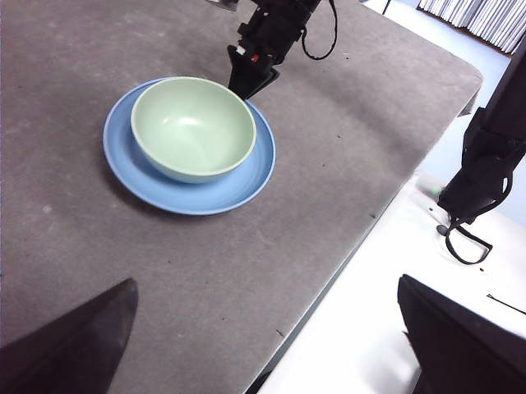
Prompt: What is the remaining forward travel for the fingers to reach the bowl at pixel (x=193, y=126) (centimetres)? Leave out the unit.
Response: 39.7

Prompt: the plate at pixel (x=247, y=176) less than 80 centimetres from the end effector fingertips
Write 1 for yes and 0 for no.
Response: 1

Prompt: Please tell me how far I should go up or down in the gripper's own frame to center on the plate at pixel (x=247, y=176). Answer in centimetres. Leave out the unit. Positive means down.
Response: 7.3

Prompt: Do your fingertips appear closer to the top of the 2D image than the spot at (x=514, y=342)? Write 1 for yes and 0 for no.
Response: 1

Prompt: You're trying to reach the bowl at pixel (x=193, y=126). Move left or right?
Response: left

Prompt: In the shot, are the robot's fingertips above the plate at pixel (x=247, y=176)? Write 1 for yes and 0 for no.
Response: 0

